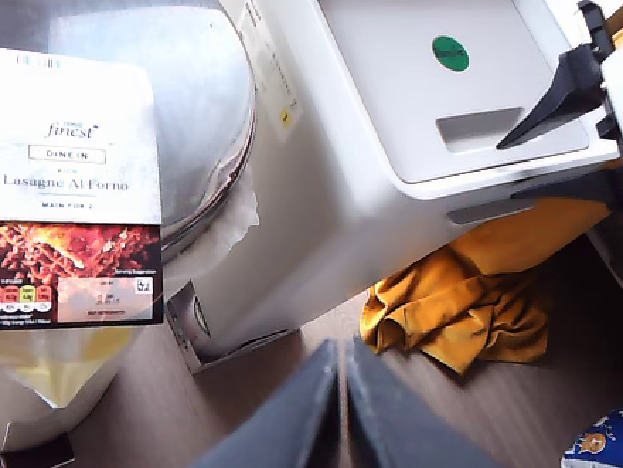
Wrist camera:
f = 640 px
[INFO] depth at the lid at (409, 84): 49.2cm
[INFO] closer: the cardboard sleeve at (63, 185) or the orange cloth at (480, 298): the cardboard sleeve
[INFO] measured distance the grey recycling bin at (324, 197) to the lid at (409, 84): 11.0cm
